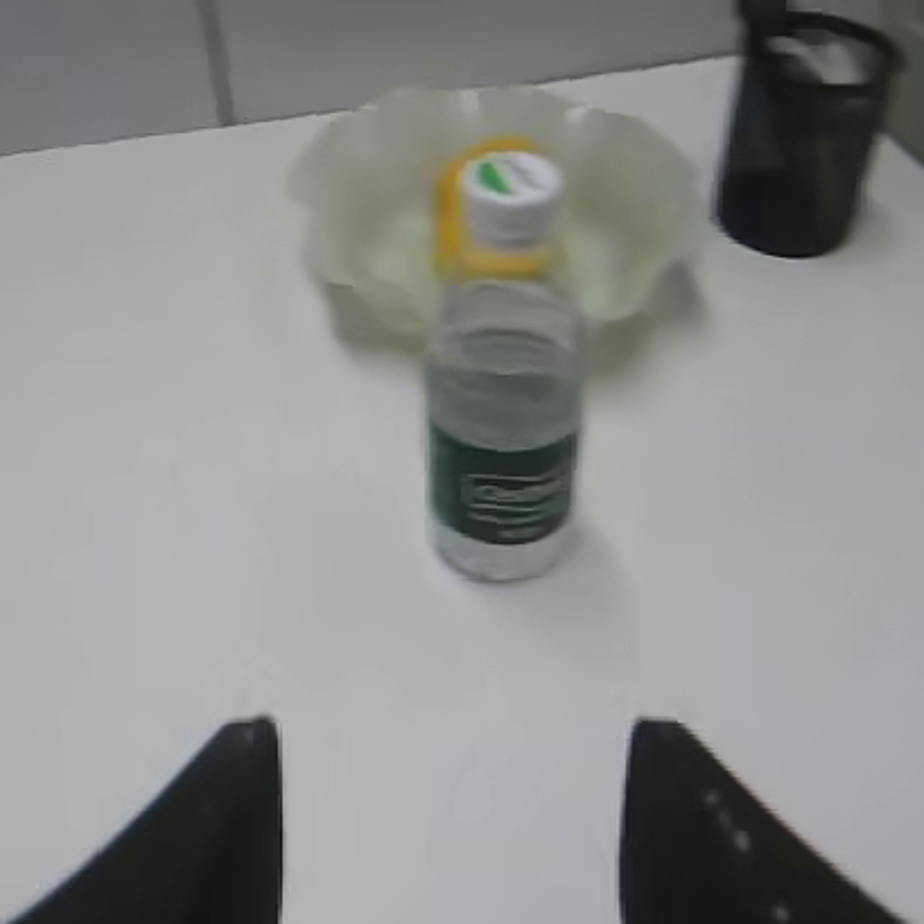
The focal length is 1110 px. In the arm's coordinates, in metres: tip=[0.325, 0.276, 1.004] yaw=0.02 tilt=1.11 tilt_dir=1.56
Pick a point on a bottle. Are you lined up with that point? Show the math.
Bottle: pixel (500, 371)
Going straight down, the gripper lands: below the image
Gap right in the image ~ 0.029 m
Gap up in the image ~ 0.228 m
Image right, in the arm's axes = (cos(yaw), sin(yaw)) = (cos(0.02), sin(0.02)) = (1.000, 0.020)
Image up, in the arm's axes = (-sin(yaw), cos(yaw)) = (-0.020, 1.000)
Move = gap right * image right + gap up * image up = 0.029 * (1.000, 0.020) + 0.228 * (-0.020, 1.000) = (0.024, 0.229) m
New position = tip + move = (0.325, 0.276) + (0.024, 0.229) = (0.349, 0.505) m
Distance to move = sqrt(0.024**2 + 0.229**2) = 0.230 m
Lined up (within 0.02 m)? 0.230 >= 0.02, so no
